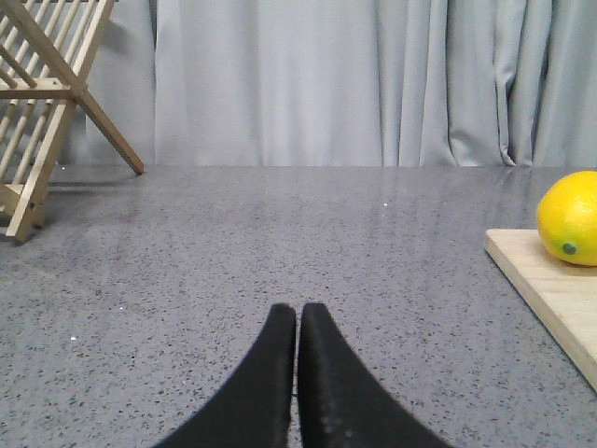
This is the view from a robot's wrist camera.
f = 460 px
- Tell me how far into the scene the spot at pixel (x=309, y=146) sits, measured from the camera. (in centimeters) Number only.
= 74.6
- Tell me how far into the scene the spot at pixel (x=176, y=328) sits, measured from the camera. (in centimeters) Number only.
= 30.4
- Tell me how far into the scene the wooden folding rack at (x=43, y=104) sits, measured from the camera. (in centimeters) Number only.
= 53.7
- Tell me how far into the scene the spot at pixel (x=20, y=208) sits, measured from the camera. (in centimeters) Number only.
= 44.6
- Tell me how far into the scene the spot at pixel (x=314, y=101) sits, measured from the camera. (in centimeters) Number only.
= 72.3
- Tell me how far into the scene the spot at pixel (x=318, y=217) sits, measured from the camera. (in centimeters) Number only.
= 50.0
